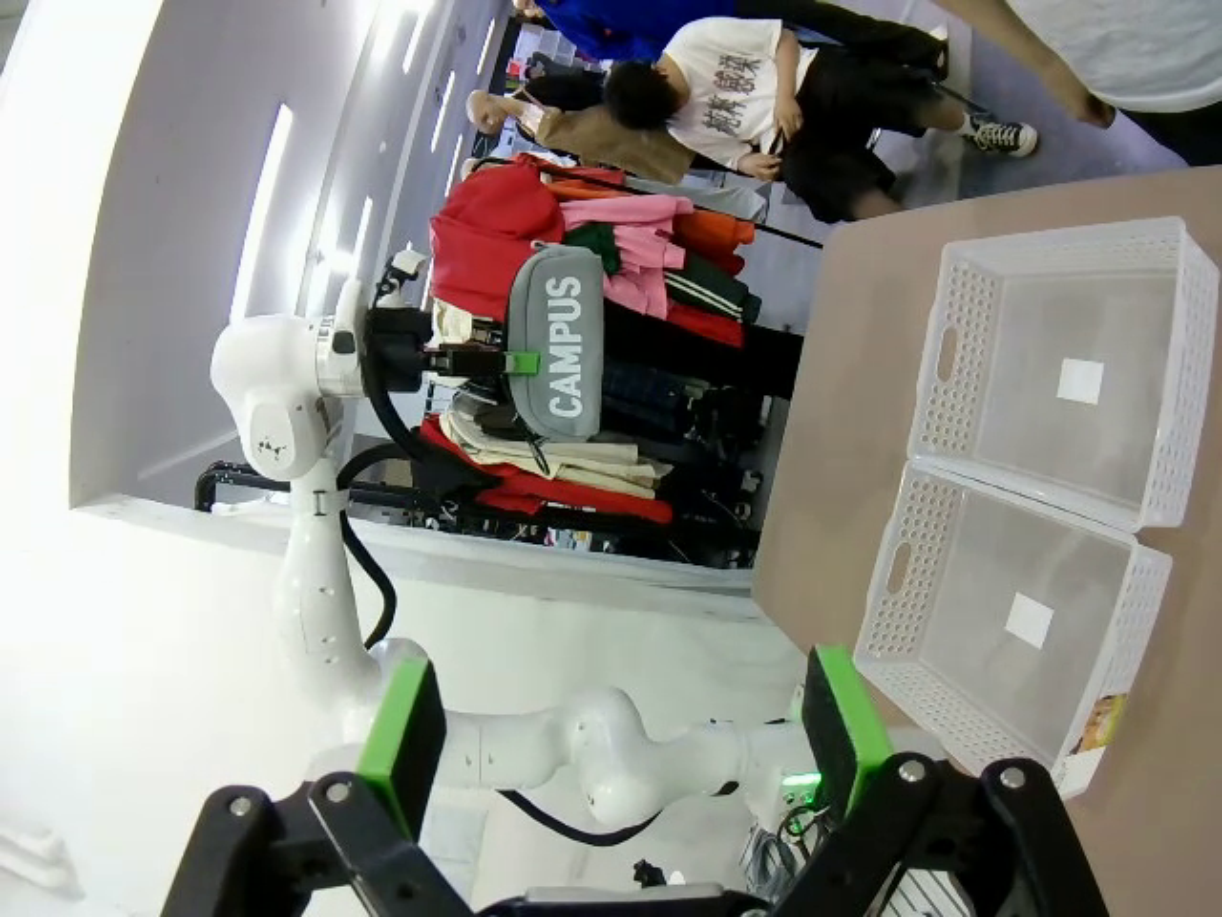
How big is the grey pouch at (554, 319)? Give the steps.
Physical size ≈ 20.6 cm
Endpoints: (554, 245), (554, 440)
Apparent size = 440 - 245 = 195 px
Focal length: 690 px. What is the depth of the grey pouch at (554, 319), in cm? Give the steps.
Depth = focal length × physical size / apparent size = 690 × 20.6 / 195 = 72.9 cm
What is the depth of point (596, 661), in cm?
202.2
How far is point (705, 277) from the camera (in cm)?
191.4
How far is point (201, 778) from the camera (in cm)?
185.8
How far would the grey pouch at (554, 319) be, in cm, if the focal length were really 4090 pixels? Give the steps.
Depth = focal length × physical size / apparent size = 4090 × 20.6 / 195 = 432.1 cm
